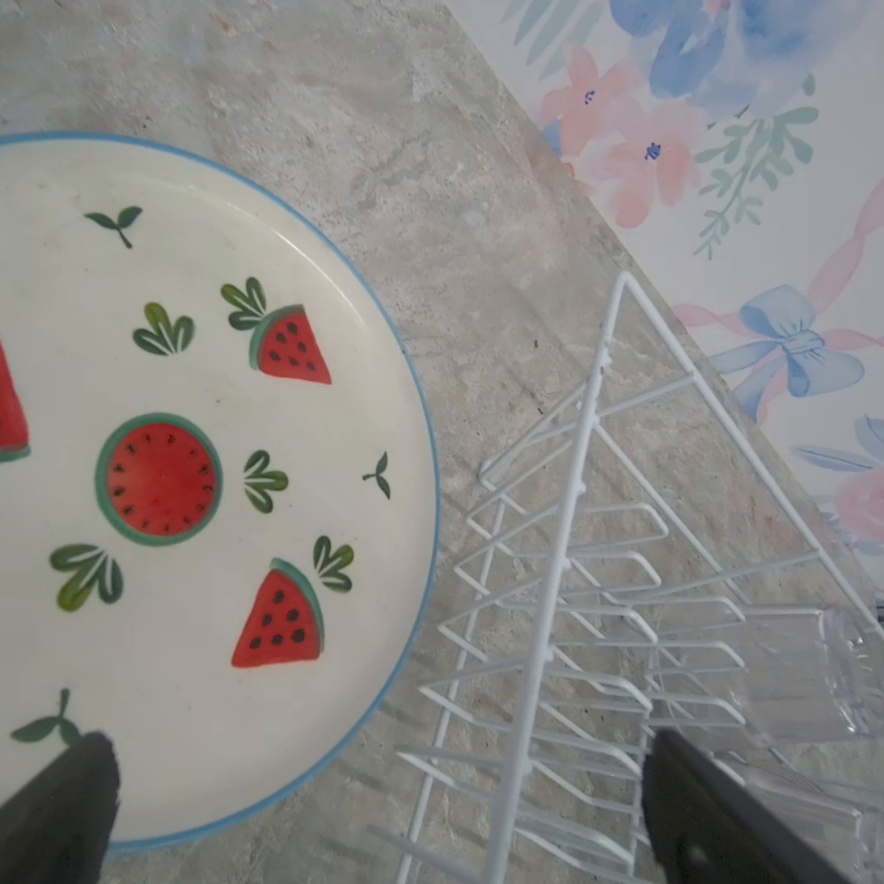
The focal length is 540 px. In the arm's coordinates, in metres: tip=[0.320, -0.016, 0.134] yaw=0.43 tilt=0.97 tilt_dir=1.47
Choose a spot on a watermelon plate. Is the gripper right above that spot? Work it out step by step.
Watermelon plate: at (80, 490)
Going straight down, the gripper lands at: (188, 715)
Gap right in the image ≈ -0.039 m
Gap up in the image ≈ 0.061 m
Image right, in the arm's axes = (cos(yaw), sin(yaw)) = (cos(0.43), sin(0.43)) = (0.909, 0.417)
Image up, in the arm's axes = (-sin(yaw), cos(yaw)) = (-0.417, 0.909)
Move = gap right · image right + gap up · image up = -0.039 · (0.909, 0.417) + 0.061 · (-0.417, 0.909) = (-0.061, 0.039) m
Target = tip + move = (0.320, -0.016) + (-0.061, 0.039) = (0.259, 0.023) m
Distance to move = √((-0.061)² + 0.039²) = 0.072 m
Lined up (within 0.02 m)? 0.072 ≥ 0.02, so no
